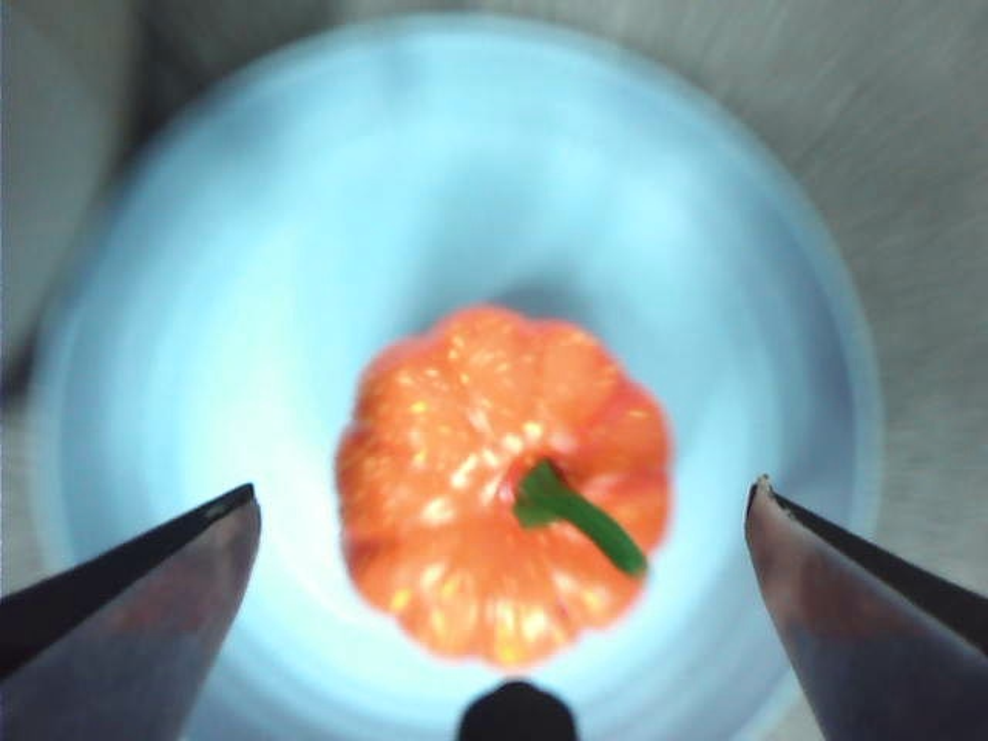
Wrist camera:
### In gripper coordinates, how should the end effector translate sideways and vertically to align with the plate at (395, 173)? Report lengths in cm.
Left 3.0 centimetres, up 5.4 centimetres.

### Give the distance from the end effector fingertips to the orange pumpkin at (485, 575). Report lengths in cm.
1.6 centimetres.

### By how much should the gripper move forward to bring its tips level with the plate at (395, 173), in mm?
80 millimetres.

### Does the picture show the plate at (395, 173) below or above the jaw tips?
Above.

